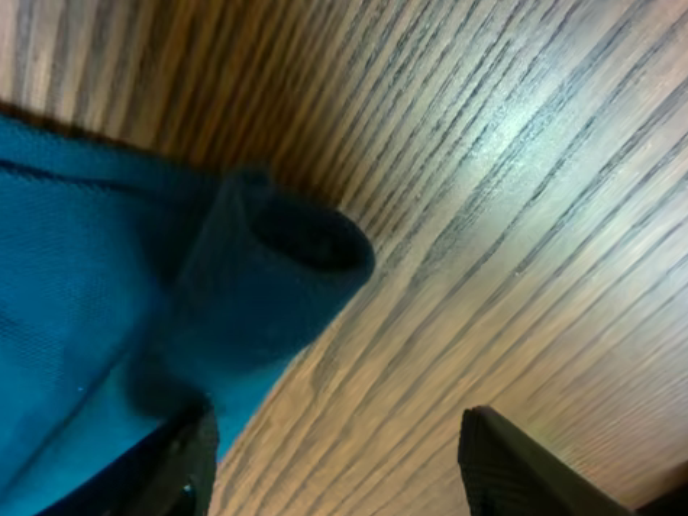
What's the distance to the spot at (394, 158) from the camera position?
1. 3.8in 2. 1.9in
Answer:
1
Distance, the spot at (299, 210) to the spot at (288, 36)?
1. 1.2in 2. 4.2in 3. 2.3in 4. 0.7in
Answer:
1
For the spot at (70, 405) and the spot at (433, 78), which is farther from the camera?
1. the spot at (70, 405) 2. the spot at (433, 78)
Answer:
1
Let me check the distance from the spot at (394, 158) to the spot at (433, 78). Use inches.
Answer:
0.7in.
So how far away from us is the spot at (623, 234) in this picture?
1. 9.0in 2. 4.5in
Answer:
2
